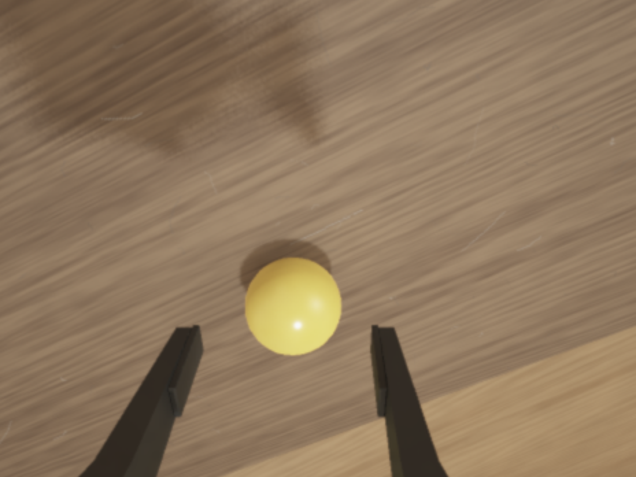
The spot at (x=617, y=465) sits 61.7 centimeters from the camera.
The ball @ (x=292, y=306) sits 24.7 centimeters from the camera.
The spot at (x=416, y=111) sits 23.3 centimeters from the camera.
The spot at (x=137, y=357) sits 33.2 centimeters from the camera.
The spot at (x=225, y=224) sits 26.4 centimeters from the camera.
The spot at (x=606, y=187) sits 28.4 centimeters from the camera.
